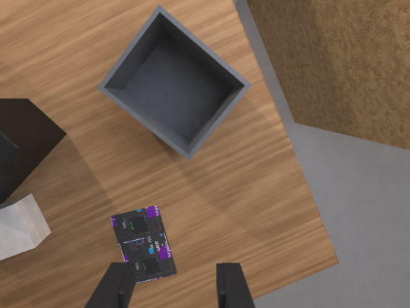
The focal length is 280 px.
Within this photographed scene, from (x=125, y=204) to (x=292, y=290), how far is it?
1.16 metres

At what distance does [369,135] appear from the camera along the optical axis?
63.2 centimetres

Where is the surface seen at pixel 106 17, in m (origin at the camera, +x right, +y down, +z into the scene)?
(-0.096, -0.132, 0.268)

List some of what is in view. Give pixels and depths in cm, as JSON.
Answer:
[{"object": "card", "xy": [144, 243], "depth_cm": 31.5}, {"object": "bin", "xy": [174, 83], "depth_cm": 28.1}, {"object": "block", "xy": [3, 233], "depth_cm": 27.2}, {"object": "box", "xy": [0, 150], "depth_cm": 20.5}]

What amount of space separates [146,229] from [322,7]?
55.6 cm

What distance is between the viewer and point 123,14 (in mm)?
269

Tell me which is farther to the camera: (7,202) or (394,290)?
(394,290)

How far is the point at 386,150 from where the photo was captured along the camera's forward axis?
112.7cm

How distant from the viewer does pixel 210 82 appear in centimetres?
28.2

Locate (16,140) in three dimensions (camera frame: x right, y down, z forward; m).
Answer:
(-0.143, -0.010, 0.210)

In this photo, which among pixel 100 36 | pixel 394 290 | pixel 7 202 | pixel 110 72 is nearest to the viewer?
pixel 110 72

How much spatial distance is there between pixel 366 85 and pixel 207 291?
1.592ft

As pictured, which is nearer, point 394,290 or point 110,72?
point 110,72

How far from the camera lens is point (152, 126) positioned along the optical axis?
0.730 feet

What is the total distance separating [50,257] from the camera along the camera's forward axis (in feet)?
1.03

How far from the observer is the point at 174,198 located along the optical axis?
30.8 centimetres

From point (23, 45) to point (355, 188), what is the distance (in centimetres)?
120.1

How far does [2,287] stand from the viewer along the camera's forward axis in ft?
1.04
